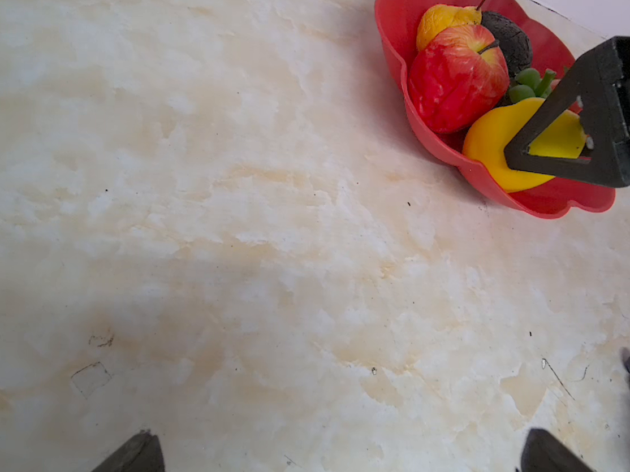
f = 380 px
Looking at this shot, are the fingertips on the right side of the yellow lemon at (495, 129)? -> no
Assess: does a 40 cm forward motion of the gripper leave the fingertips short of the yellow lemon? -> no
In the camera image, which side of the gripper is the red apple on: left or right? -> right
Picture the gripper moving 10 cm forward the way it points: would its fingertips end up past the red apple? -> no
